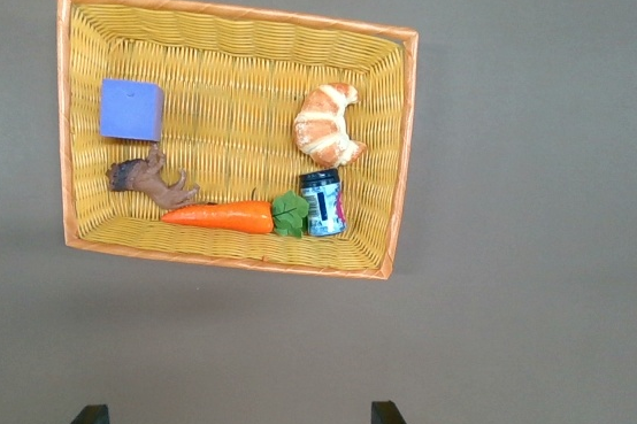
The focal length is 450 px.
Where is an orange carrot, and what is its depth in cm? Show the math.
Pixel: (250, 216)
Opposite edges: (162, 216), (271, 216)
Span in pixels = 271 - 162 = 109 px
True span: about 13.8 cm
Distance from the camera = focal length * true span / span in pixels = 450 * 13.8 / 109 = 57.0 cm
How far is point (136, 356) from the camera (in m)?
0.611
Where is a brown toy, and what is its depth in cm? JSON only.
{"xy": [139, 176], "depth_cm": 53.6}
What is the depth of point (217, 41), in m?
0.517
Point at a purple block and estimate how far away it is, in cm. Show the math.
Pixel: (132, 105)
Opposite edges: (101, 107), (161, 112)
Span in pixels = sqrt((161 - 101)^2 + (112 - 107)^2) = 60 px
True span: about 6.5 cm
Distance from the camera = focal length * true span / span in pixels = 450 * 6.5 / 60 = 48.8 cm
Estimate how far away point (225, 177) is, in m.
0.568
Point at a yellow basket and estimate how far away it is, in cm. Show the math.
Pixel: (237, 68)
Opposite edges: (60, 118), (409, 155)
Span in pixels = sqrt((409 - 60)^2 + (155 - 118)^2) = 351 px
True span: about 39.1 cm
Distance from the camera = focal length * true span / span in pixels = 450 * 39.1 / 351 = 50.1 cm
